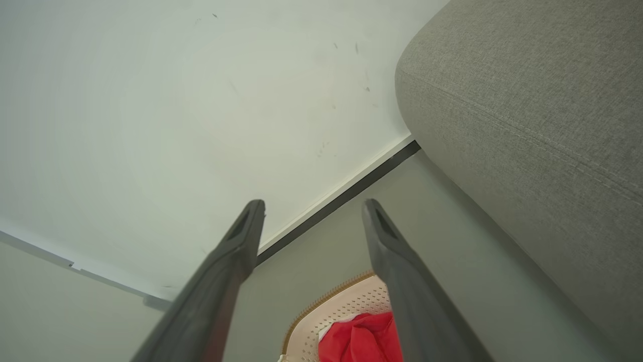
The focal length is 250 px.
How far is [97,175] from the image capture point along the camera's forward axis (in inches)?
25.31

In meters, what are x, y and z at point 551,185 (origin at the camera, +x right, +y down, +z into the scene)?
(0.197, -0.013, 0.200)

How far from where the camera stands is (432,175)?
25.48 inches

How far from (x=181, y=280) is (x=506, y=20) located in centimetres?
114.9

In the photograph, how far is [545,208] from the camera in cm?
21.3

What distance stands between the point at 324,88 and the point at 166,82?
0.358 m

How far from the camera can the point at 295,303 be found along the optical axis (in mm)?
727

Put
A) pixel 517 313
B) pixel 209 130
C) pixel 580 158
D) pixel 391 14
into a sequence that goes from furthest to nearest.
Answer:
1. pixel 209 130
2. pixel 391 14
3. pixel 517 313
4. pixel 580 158

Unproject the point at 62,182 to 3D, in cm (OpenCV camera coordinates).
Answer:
(-72.0, -5.1, 63.9)

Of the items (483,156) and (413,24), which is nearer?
(483,156)

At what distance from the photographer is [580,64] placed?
0.182 metres

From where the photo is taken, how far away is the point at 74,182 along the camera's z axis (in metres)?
0.645

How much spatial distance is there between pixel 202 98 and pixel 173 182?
0.270 m

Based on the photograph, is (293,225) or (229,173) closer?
(229,173)

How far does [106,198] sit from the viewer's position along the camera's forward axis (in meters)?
0.690

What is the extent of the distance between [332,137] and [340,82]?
0.463 ft

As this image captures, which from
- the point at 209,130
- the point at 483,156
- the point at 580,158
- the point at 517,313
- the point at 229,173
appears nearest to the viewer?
the point at 580,158

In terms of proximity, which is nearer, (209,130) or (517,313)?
(517,313)

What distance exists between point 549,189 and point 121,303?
1.154m

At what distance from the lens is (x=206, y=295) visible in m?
0.068

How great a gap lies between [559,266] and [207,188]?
76.2 cm

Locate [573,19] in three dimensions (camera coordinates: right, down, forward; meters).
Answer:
(0.227, -0.163, 0.198)

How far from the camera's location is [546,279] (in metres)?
0.384
